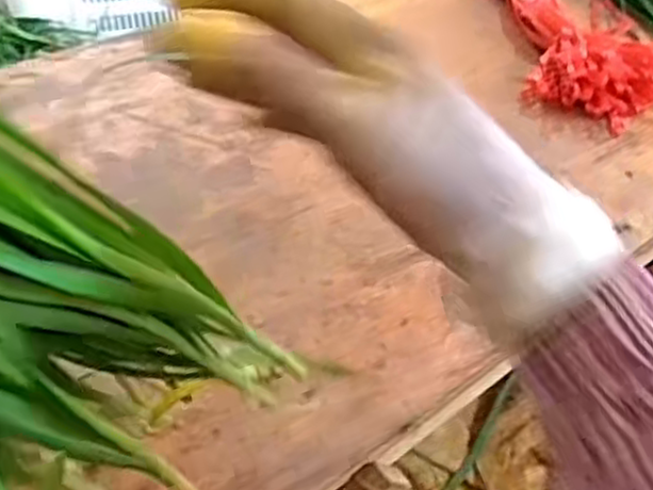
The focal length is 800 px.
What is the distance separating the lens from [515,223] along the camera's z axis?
0.762ft

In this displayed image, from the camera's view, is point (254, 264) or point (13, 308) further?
point (254, 264)

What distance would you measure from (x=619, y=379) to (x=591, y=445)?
0.084 ft

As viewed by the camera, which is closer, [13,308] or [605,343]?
[605,343]

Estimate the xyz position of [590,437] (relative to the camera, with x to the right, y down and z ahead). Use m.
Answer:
(0.082, 0.060, 0.243)

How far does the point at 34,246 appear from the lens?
25.8cm

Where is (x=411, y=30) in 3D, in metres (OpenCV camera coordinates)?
(0.080, -0.201, 0.742)

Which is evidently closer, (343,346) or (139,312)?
(139,312)

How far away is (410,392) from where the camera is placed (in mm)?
438

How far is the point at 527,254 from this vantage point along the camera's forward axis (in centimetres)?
23.4

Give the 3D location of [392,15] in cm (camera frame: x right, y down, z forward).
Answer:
(6.3, -21.9, 75.7)

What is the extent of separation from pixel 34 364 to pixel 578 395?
6.86 inches

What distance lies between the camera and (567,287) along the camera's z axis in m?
0.233

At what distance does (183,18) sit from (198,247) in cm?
30.5

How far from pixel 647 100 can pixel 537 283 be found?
1.498 ft

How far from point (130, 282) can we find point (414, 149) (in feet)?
0.384

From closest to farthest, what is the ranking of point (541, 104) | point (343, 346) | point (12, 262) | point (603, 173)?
point (12, 262), point (343, 346), point (603, 173), point (541, 104)

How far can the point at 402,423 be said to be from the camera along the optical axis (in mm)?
422

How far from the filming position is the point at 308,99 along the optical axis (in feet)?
0.766

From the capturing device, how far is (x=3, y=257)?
252 mm

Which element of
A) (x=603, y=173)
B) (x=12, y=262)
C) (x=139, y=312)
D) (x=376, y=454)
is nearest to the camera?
(x=12, y=262)

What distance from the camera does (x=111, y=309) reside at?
289 mm

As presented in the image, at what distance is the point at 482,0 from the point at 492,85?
146mm
